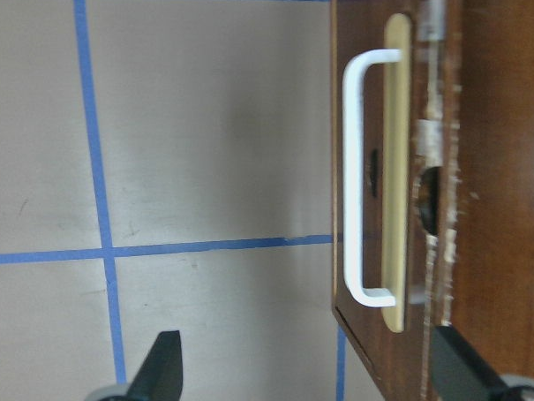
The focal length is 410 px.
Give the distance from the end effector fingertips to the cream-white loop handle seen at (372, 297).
12.6 cm.
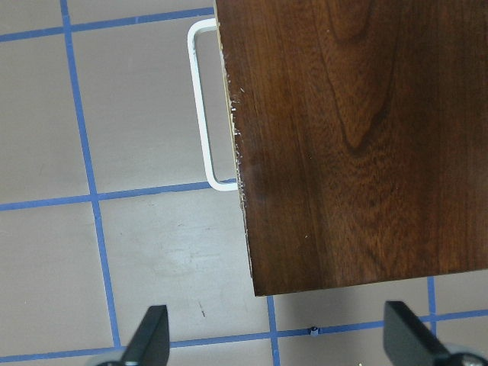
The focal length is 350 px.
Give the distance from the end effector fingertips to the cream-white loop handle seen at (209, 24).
28.0 cm.
